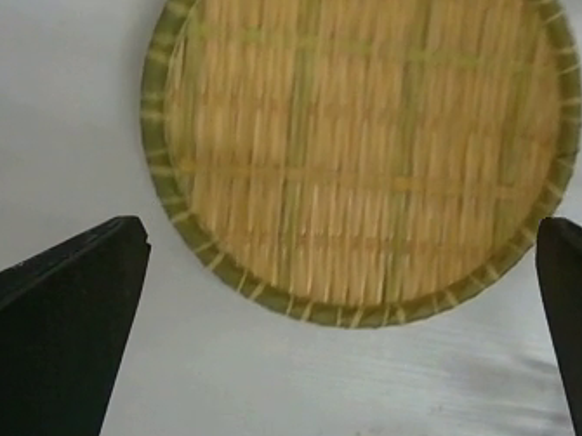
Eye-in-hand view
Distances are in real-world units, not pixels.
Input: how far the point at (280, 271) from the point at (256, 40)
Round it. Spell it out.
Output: four inches
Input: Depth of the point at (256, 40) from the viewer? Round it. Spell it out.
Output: eleven inches
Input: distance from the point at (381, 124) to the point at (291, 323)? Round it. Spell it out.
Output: four inches
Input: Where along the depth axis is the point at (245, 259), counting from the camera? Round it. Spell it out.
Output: eleven inches
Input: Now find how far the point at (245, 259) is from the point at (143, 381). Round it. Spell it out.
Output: three inches
